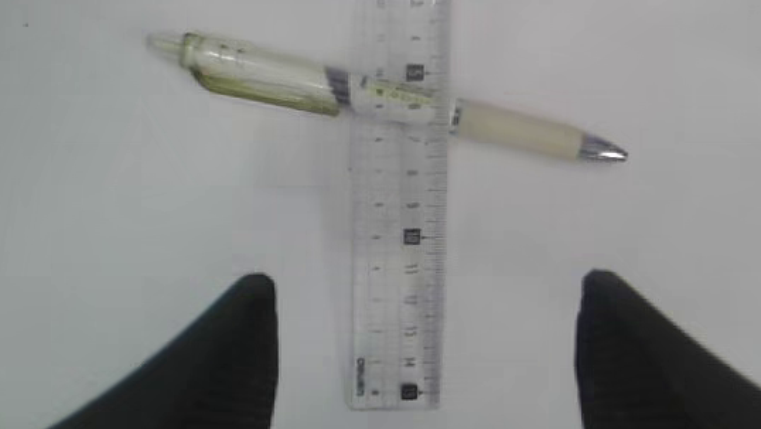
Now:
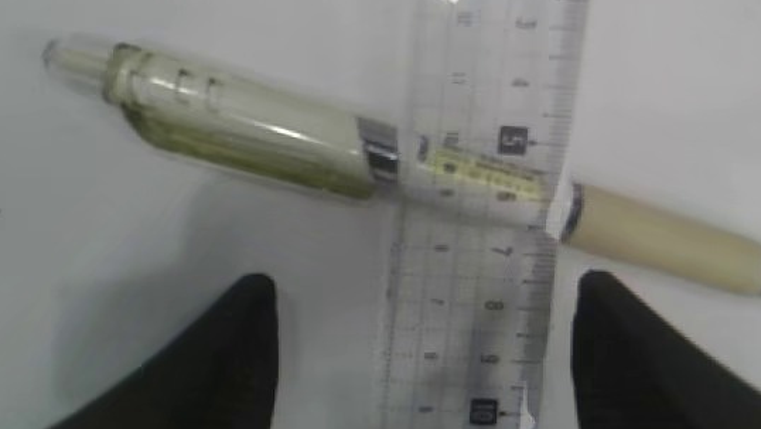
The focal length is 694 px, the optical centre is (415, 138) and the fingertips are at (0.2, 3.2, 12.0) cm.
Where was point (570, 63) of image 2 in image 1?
[444, 23]
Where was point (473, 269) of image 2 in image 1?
[397, 151]
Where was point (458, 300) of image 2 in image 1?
[390, 170]
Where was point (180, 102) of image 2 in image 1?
[222, 64]
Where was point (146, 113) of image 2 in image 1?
[203, 72]
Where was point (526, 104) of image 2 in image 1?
[421, 50]
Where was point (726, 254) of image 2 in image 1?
[552, 134]
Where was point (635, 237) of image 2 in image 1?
[494, 126]
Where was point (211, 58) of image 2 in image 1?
[236, 35]
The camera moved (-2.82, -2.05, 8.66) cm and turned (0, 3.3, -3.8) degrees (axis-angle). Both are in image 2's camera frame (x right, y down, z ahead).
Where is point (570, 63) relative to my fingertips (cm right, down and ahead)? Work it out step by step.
Same point in image 1: (444, 23)
Lens distortion: small
Corrected for the turn = (444, 23) rotated by (0, -3.3, 3.8) degrees = (412, 24)
Disparity in x = 412 − 570 = -158 px
Pixels from centre = 412 − 415 = -3 px
Depth = (focal length × move right − pixels from centre × move ahead) / disparity = (694 × (-2.82) − (-3) × 8.66) / (-158) = (-1957.08 − (-25.98)) / (-158) = -1931.1 / (-158) = 12.2 cm
Right of the camera = (x − centre x) × depth / focal length = (570 − 415) × 12.2 / 694 = 2.7 cm
Down from the camera = (y − centre y) × depth / focal length = (63 − 138) × 12.2 / 694 = -1.3 cm
From the fingertips = (right, down, depth) − fingertips = (2.7, -1.3, 12.2) − (0.2, 3.2, 12.0) = (2.5, -4.5, 0.2) cm
Is that point where the fingertips would close? no
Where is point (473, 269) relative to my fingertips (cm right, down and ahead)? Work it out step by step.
Same point in image 1: (397, 151)
Lens distortion: small
Corrected for the turn = (397, 151) rotated by (0, -3.3, 3.8) degrees = (356, 148)
Disparity in y = 148 − 269 = -121 px
Pixels from centre = 148 − 138 = 10 px
Depth = (focal length × move down − pixels from centre × move ahead) / disparity = (694 × (-2.05) − 10 × 8.66) / (-121) = (-1422.7 − 86.6) / (-121) = -1509.3 / (-121) = 12.5 cm
Right of the camera = (x − centre x) × depth / focal length = (473 − 415) × 12.5 / 694 = 1.0 cm
Down from the camera = (y − centre y) × depth / focal length = (269 − 138) × 12.5 / 694 = 2.4 cm
From the fingertips = (right, down, depth) − fingertips = (1.0, 2.4, 12.5) − (0.2, 3.2, 12.0) = (0.8, -0.8, 0.5) cm
Is that point where the fingertips would close? maybe
